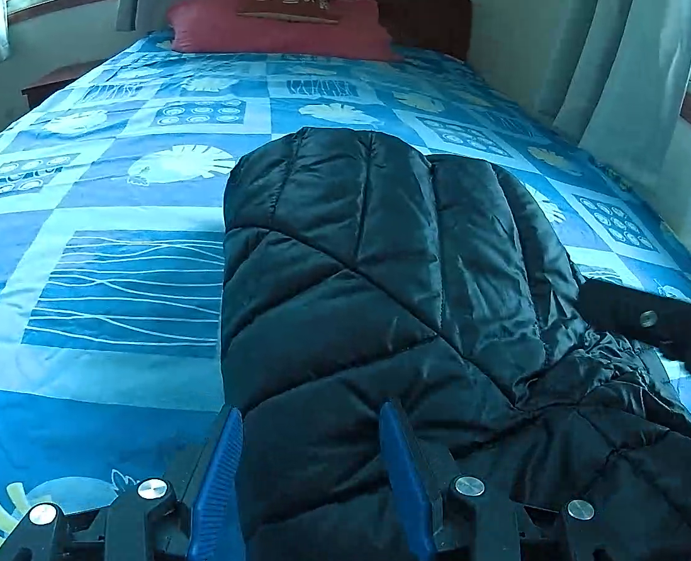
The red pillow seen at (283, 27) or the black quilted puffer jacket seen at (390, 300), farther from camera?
The red pillow.

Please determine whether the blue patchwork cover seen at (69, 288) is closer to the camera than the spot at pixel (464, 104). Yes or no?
Yes.

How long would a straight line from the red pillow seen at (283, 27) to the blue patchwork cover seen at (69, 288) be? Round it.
I'd say 49 in.

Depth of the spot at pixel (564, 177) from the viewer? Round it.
The spot at pixel (564, 177) sits about 27 in away.

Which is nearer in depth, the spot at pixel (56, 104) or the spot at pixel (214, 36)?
The spot at pixel (56, 104) sits closer.

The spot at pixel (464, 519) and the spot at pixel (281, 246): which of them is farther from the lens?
It would be the spot at pixel (281, 246).

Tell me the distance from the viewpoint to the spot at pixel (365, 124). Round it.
It's 25 in away.

